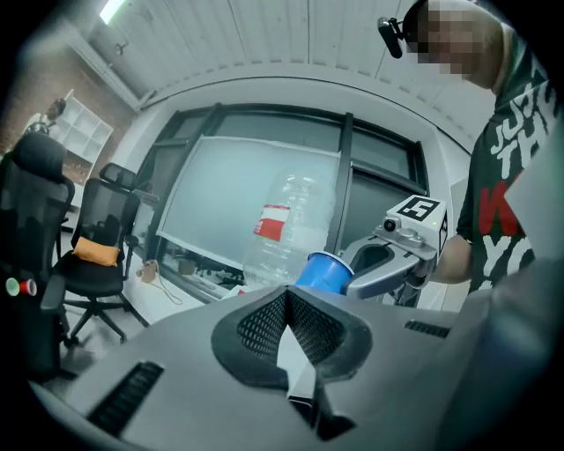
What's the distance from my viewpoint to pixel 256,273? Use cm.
It's 37.0 cm away.

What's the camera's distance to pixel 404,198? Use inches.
Somewhere near 41.2 in.

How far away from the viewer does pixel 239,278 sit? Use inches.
About 43.0 in from the camera.

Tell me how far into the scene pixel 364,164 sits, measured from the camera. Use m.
Approximately 1.001 m.

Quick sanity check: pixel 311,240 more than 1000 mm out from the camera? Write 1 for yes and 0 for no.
0

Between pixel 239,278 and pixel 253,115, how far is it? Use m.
1.899 m or so.

